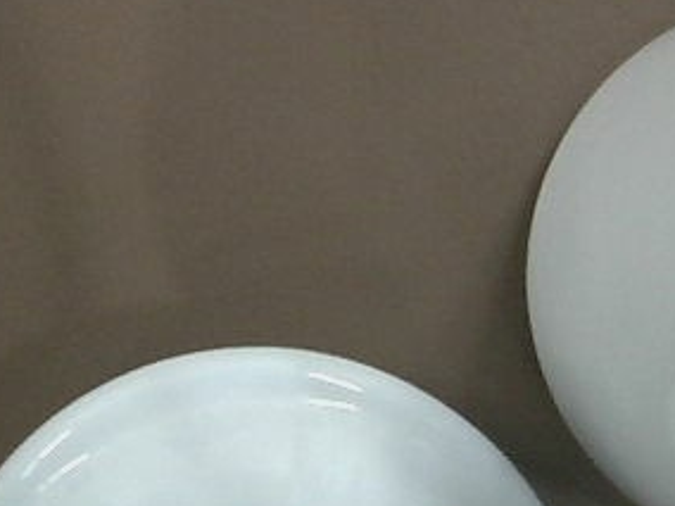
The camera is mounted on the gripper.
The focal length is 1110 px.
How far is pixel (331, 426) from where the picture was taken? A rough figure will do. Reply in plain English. Around 19 centimeters.
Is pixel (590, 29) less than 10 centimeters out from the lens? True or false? false
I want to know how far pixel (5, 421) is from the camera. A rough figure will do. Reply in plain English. I'd say 19 centimeters.
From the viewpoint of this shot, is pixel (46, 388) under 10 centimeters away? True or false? false
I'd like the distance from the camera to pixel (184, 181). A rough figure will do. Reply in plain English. That's 20 centimeters.
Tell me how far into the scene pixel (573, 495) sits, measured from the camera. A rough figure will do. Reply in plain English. 21 centimeters, roughly.
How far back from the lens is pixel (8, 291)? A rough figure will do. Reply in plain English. Around 19 centimeters.
